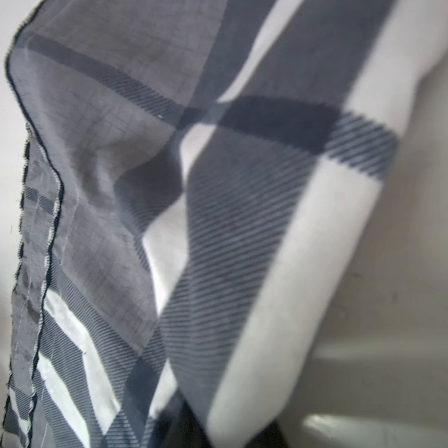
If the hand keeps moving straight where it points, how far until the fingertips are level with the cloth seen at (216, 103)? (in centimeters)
2.1 cm
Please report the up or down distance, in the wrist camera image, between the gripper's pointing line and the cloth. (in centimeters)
8.4 cm up
